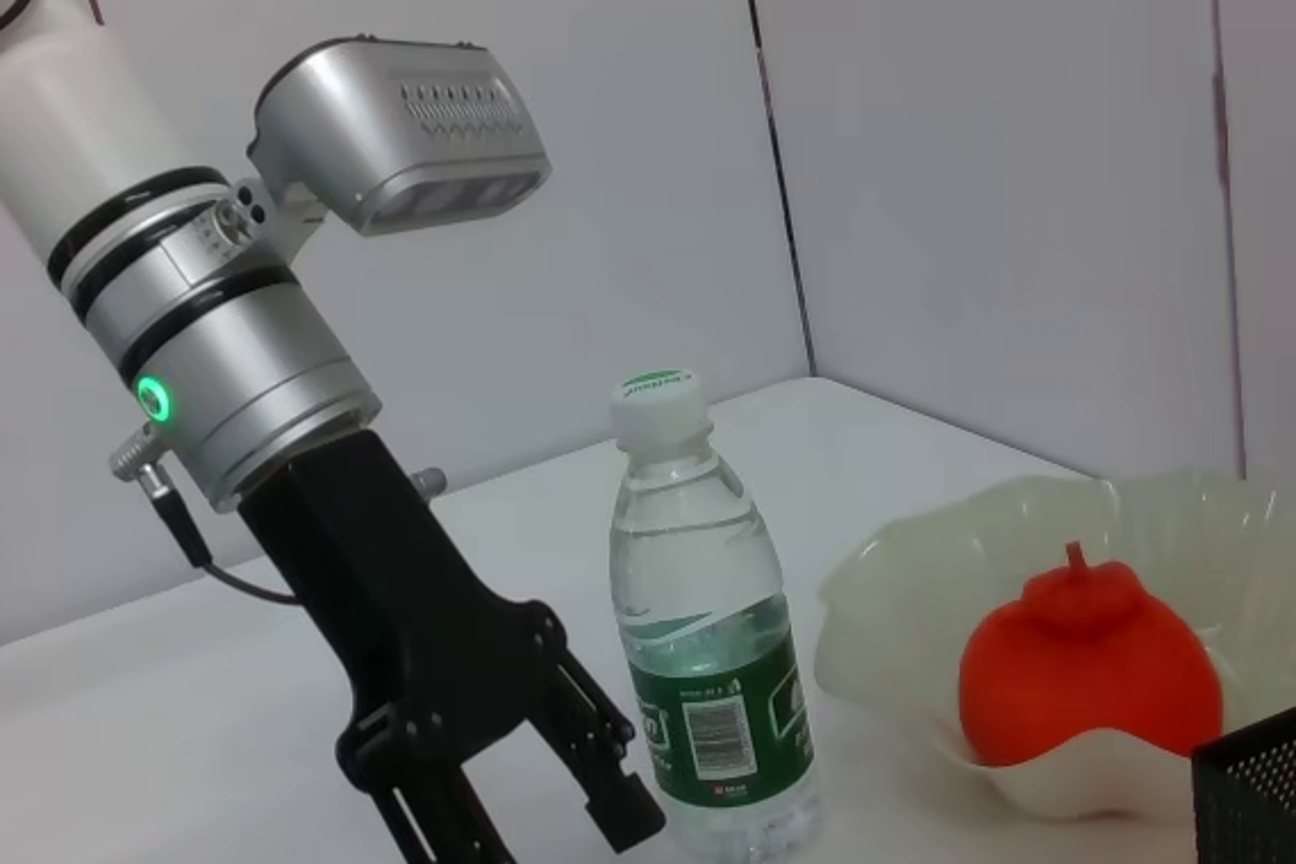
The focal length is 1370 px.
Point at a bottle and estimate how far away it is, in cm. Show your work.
Position in the image: (701, 612)
Edges: (654, 372), (752, 861)
Size in the image = sqrt((752 - 654)**2 + (861 - 372)**2) = 499 px
Physical size ~ 17.9 cm
Distance = focal length * physical size / size in the image = 1370 * 17.9 / 499 = 49.1 cm
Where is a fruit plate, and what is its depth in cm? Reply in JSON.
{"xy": [1208, 537], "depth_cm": 57.5}
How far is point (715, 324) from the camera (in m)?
0.958
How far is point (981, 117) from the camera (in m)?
0.719
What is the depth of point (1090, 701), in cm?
46.7
